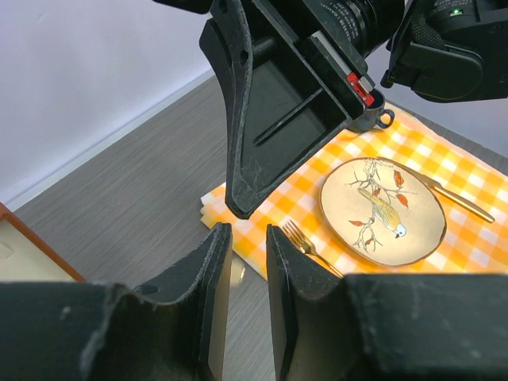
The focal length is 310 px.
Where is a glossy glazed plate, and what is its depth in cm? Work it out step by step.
Position in the image: (383, 212)
Opposite edges: (338, 167), (426, 255)
Apparent span = √((426 - 338)² + (255 - 167)²) = 124 px
Real span ≈ 19.4 cm
Distance from the camera = focal length × real span / apparent span = 310 × 19.4 / 124 = 48.5 cm
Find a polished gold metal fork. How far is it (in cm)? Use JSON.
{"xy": [295, 234], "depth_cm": 48.1}
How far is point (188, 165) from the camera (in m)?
0.551
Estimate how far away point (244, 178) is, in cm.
15.0
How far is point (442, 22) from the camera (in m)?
0.195
